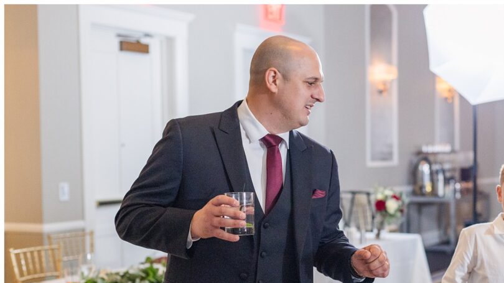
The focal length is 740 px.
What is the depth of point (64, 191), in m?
5.766
